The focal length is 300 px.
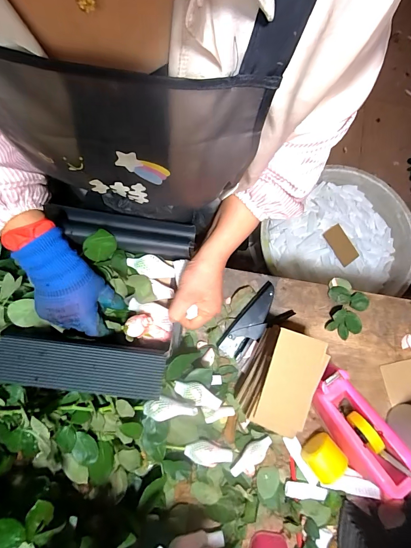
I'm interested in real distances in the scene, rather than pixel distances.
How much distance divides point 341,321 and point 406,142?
154.1 centimetres

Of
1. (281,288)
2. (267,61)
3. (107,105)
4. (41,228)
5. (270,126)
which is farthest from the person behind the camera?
(281,288)

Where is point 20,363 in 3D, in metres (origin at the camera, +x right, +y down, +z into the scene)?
(-0.223, 0.107, 0.381)

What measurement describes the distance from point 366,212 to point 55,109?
3.841ft

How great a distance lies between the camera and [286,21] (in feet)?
0.568

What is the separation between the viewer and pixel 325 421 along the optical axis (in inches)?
21.18

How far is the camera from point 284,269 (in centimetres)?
103.7

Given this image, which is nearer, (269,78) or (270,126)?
(269,78)

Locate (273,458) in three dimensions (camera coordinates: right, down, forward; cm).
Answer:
(11.8, 31.6, 54.4)

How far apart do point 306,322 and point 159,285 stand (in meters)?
0.296

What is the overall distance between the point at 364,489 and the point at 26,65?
69.2 cm

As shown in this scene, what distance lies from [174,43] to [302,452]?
1.976ft

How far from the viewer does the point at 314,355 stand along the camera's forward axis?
0.468 meters

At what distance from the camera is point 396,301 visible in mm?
588

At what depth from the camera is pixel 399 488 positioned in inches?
17.57

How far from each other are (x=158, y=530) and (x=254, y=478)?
167 mm

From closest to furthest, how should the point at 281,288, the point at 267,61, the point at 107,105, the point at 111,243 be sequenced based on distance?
the point at 267,61
the point at 107,105
the point at 111,243
the point at 281,288

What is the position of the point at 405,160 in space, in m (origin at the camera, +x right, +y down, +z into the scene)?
(1.041, -0.597, 1.524)

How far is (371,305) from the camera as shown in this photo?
59.0 cm

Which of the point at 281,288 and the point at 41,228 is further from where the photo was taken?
the point at 281,288

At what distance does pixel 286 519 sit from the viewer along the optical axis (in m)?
0.532

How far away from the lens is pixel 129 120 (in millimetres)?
228

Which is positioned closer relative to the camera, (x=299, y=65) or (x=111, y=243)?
(x=299, y=65)
